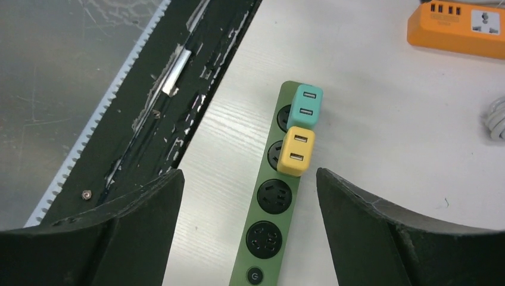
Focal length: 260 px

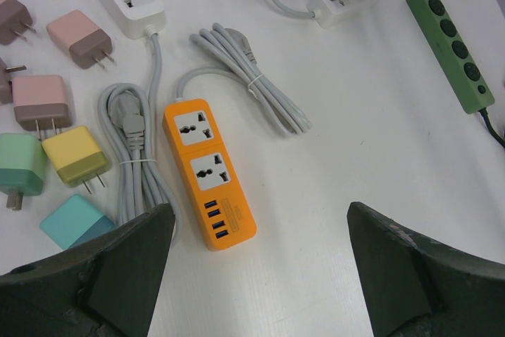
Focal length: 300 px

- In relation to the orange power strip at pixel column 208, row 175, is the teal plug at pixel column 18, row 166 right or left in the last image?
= left
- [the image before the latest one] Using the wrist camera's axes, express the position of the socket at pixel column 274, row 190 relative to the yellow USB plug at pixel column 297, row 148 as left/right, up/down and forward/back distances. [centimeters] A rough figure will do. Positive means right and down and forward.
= (-2, 5, 4)
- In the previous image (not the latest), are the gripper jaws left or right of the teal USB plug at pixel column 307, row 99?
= left
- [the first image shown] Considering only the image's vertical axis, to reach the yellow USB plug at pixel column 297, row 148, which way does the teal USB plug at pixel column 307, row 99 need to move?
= down
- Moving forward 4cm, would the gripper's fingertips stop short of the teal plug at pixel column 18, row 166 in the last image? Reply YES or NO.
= YES.
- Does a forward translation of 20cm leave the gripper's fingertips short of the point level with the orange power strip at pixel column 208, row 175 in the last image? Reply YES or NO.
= NO.
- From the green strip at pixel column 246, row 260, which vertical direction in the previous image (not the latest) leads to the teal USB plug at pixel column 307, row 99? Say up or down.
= up
